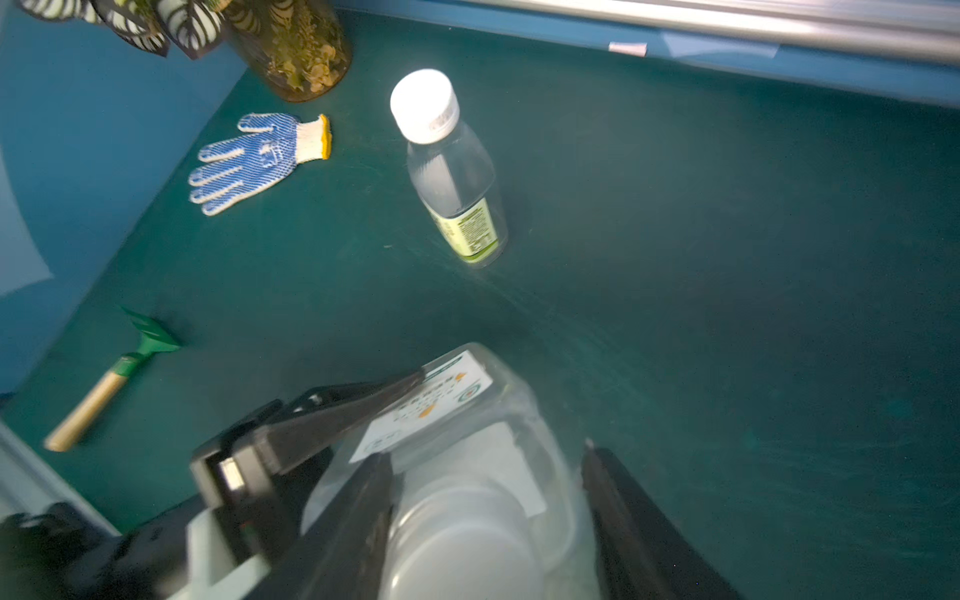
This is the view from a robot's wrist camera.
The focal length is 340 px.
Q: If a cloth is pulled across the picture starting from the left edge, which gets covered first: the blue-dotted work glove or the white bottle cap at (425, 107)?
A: the blue-dotted work glove
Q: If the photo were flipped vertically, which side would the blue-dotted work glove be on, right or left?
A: left
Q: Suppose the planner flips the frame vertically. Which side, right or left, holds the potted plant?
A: left
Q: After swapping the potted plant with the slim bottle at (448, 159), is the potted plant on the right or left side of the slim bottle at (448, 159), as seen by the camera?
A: right
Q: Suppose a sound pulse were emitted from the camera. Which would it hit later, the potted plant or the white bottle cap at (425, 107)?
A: the potted plant
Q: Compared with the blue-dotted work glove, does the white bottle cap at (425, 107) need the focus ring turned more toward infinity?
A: no
